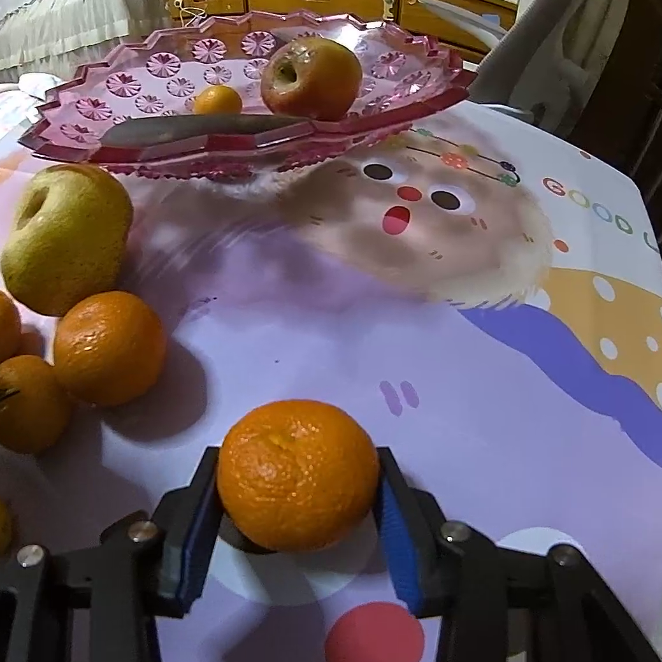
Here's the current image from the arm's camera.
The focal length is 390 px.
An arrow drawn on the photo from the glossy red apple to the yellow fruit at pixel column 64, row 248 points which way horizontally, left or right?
left
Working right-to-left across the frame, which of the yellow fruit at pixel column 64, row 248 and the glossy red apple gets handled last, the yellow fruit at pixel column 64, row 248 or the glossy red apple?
the yellow fruit
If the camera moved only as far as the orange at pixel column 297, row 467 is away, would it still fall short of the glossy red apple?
yes
